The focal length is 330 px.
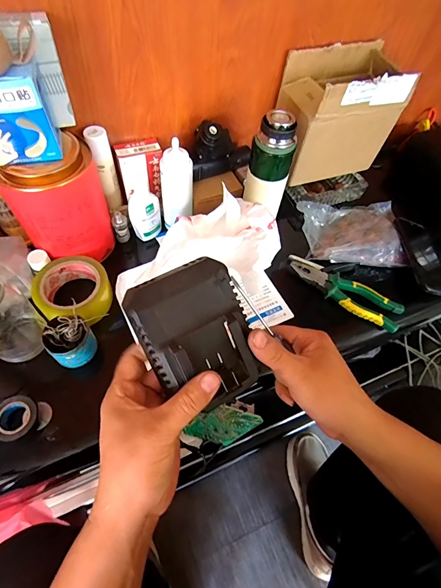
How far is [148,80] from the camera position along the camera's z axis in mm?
477

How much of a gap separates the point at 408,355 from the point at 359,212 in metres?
0.459

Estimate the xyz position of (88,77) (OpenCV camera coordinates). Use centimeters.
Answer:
(-18.0, -29.6, 44.5)

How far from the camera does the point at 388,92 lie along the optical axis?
52.2cm

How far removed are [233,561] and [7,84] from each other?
865 millimetres

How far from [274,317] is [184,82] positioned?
388 mm

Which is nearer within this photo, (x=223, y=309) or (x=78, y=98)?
(x=223, y=309)

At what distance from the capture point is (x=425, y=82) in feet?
2.369

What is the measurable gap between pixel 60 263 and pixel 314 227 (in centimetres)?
42.7

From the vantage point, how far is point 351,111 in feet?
1.731

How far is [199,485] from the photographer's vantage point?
0.744m

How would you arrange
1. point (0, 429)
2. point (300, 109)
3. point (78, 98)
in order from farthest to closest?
1. point (300, 109)
2. point (78, 98)
3. point (0, 429)

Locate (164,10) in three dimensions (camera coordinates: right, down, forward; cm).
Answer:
(-7.3, -36.7, 42.2)

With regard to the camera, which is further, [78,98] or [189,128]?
[189,128]

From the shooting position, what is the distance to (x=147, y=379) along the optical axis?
298mm

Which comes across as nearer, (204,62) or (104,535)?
(104,535)

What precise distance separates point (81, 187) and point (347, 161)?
494mm

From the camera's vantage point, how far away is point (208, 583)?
64.6cm

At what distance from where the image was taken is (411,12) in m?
0.571

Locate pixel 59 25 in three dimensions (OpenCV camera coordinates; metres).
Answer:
(-0.194, -0.323, 0.393)

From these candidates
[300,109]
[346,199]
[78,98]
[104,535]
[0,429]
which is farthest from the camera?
[346,199]

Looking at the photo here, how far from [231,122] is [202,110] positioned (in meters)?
0.062

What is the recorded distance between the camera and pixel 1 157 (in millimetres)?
387
